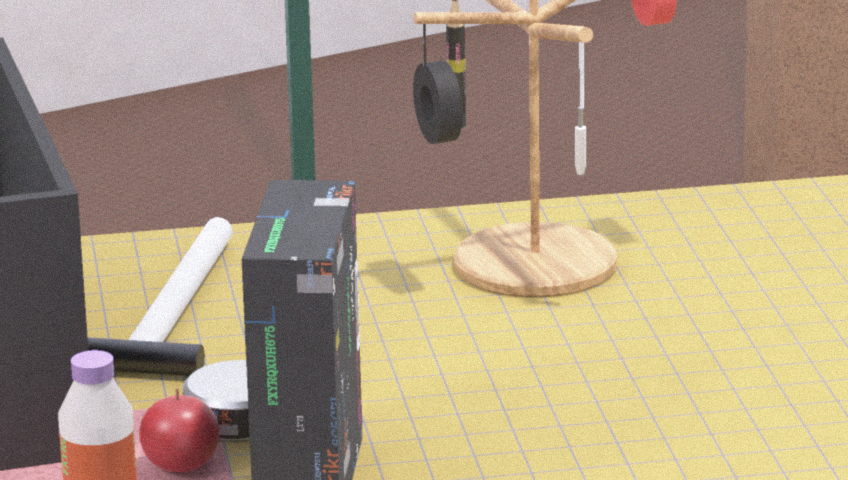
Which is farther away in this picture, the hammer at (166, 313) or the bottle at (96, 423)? the hammer
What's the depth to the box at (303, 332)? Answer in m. roughly 2.22 m
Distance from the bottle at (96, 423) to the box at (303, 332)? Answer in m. roughly 0.16 m
